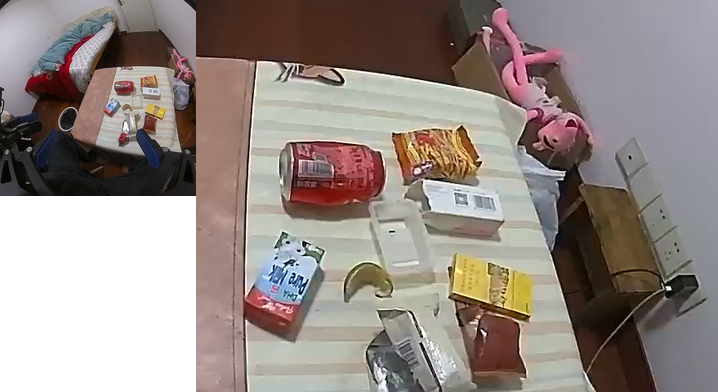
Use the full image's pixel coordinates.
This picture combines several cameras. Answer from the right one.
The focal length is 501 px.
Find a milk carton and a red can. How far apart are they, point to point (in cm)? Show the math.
Milk carton: at (284, 285), depth: about 46.3 cm
Red can: at (333, 172), depth: about 52.0 cm
Offset across the image: about 12.2 cm
Depth offset = 52.0 - 46.3 = 5.7 cm
Straight-line distance = sqrt(offset across the image^2 + depth offset^2) = sqrt(12.2^2 + 5.7^2) = 13.5 cm
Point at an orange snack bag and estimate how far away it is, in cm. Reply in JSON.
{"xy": [435, 155], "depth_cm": 62.2}
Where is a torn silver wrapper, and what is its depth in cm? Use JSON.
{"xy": [413, 358], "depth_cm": 45.3}
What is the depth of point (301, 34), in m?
1.366
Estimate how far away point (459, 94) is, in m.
0.751
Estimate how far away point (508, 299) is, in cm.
56.7
